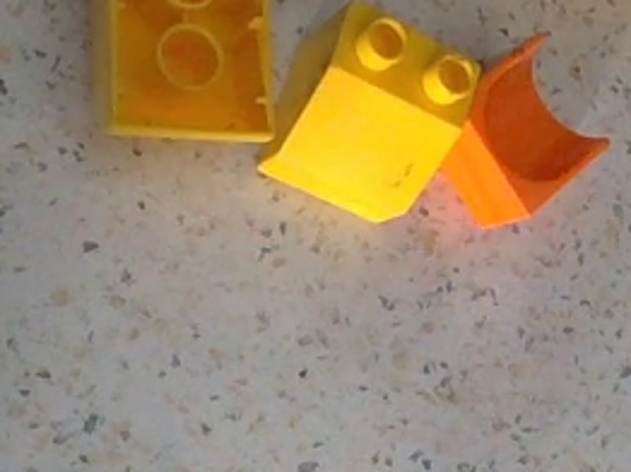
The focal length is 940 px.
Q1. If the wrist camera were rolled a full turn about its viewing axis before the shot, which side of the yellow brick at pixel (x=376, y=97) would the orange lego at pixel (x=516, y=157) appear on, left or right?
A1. right

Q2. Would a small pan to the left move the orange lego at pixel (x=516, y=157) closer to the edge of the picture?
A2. yes

